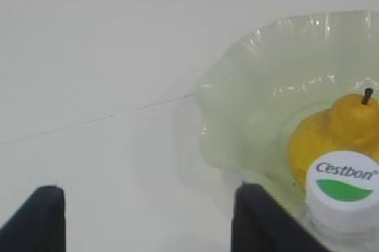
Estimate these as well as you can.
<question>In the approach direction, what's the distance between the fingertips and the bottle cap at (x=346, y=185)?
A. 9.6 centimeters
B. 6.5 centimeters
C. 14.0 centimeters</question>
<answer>A</answer>
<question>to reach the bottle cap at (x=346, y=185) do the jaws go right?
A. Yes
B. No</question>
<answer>A</answer>
